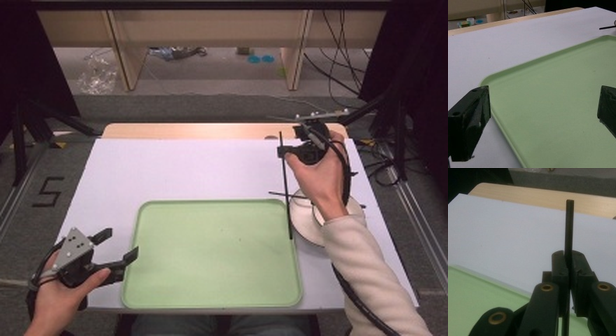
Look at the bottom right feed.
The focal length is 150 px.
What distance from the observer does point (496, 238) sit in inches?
15.84

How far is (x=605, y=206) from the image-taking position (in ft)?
1.19

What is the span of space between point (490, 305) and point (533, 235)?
176 mm

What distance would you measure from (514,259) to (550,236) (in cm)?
9.8

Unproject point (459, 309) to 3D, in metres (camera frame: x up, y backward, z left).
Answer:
(-0.116, -0.326, 0.144)

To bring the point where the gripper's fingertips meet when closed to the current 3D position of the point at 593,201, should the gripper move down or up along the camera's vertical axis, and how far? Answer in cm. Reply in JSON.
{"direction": "up", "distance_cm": 14.1}

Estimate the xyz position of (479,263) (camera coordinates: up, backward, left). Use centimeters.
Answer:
(-2.7, -37.6, 12.0)

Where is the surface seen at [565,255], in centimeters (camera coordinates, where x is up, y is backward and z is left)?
(-0.2, -9.8, -2.2)

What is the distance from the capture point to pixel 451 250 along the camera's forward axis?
0.43 meters

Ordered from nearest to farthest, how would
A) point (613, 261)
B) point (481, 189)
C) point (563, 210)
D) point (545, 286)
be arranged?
1. point (545, 286)
2. point (613, 261)
3. point (563, 210)
4. point (481, 189)

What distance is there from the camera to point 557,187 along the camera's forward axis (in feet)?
4.71

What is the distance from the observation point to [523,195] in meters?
0.48

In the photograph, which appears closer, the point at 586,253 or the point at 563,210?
the point at 586,253

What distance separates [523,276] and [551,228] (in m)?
0.13

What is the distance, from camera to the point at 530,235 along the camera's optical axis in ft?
1.22

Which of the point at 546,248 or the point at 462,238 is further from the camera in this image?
the point at 462,238

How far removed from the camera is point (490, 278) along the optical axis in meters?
0.34

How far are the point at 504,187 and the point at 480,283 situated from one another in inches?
14.01

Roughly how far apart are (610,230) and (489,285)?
0.920 ft

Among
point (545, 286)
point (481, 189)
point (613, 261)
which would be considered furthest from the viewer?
point (481, 189)

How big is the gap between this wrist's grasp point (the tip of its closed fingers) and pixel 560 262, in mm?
22

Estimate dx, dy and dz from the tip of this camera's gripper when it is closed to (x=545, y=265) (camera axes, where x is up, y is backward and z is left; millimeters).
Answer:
(-22, -207, -5)

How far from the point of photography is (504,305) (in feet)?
0.98

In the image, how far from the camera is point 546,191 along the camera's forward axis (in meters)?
0.46

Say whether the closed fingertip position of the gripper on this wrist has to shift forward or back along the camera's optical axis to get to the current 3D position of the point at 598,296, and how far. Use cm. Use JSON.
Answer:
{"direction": "back", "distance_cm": 5.1}

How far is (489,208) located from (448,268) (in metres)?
0.20

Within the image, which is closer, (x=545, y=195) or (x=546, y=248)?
(x=546, y=248)
